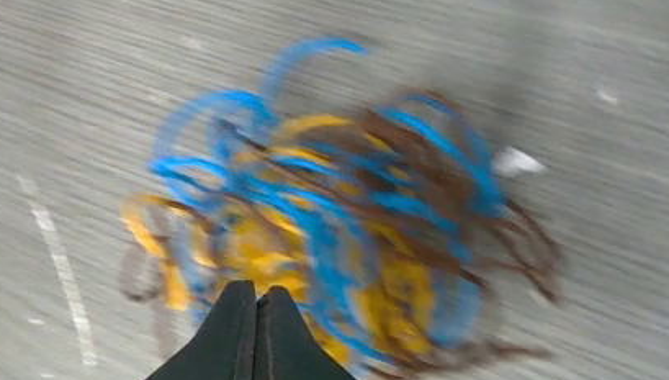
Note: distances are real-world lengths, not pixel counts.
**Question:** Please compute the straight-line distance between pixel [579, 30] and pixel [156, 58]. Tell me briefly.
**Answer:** Estimated: 13.0 cm.

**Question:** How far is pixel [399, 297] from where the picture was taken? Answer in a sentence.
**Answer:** That's 17.7 cm.

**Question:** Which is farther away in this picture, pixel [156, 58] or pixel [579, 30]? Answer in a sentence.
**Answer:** Pixel [156, 58], it's more distant.

